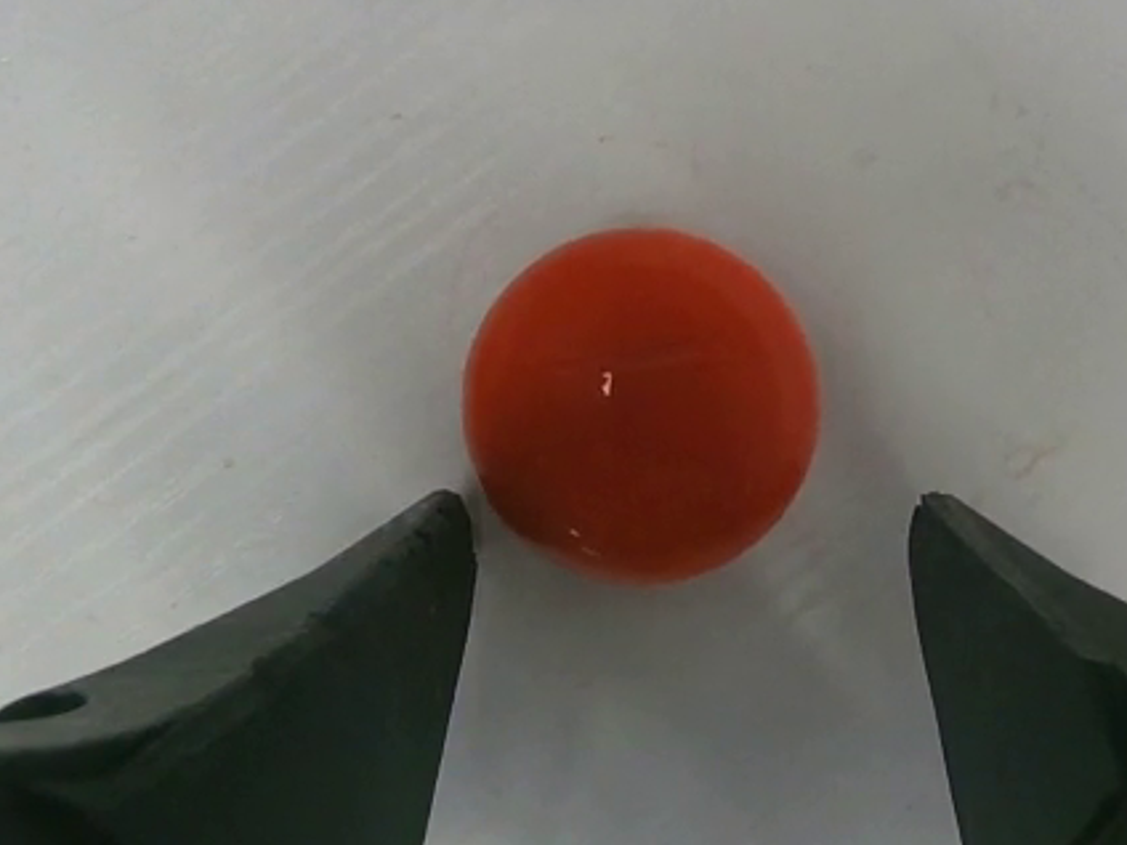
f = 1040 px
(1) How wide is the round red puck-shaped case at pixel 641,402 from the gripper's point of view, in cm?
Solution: 4.9
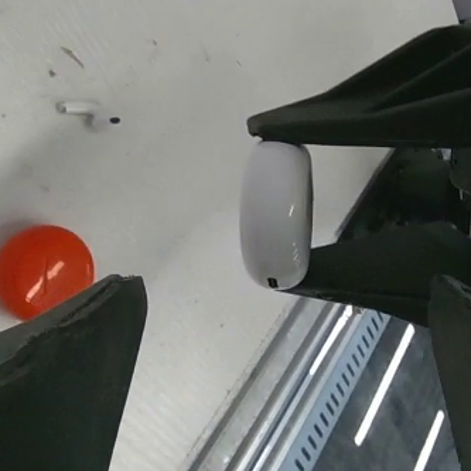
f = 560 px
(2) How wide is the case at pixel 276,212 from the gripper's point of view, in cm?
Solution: 2.2
